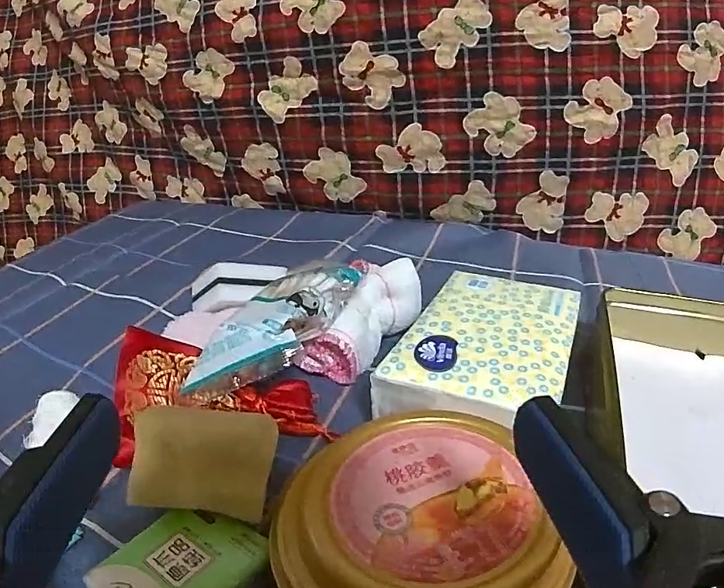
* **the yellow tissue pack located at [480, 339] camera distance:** 10 in
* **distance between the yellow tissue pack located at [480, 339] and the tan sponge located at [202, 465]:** 6 in
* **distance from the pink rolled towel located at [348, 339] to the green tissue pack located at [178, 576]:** 7 in
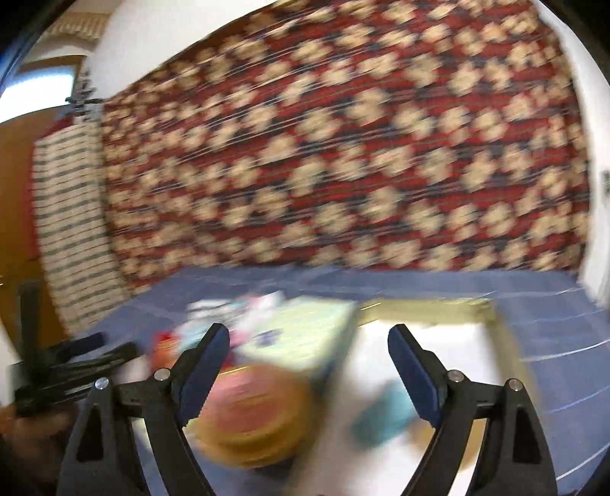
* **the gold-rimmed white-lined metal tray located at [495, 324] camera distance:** 9 in
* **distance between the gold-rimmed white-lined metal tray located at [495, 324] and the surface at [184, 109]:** 34 in
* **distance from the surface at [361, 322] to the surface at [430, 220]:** 11 in
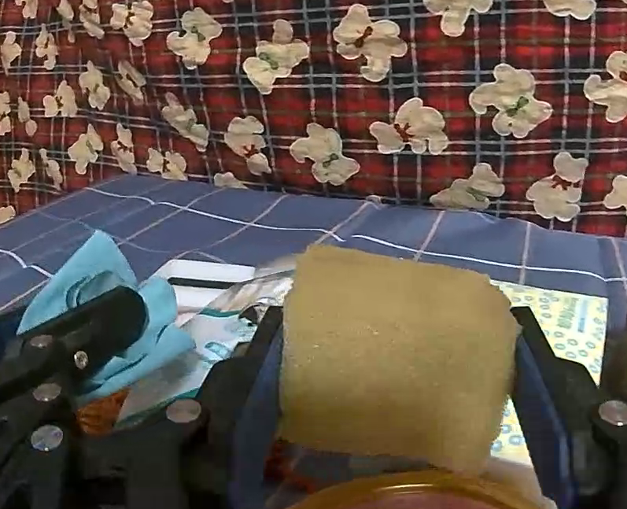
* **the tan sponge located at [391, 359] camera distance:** 4 in
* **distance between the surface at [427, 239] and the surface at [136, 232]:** 11 in
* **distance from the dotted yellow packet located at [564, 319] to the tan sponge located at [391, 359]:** 6 in
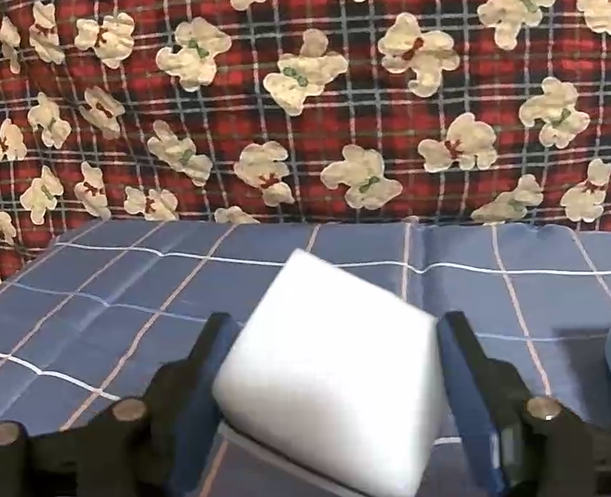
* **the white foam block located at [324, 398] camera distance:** 4 in
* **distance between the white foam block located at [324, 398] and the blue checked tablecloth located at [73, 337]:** 10 in
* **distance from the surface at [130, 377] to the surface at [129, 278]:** 5 in
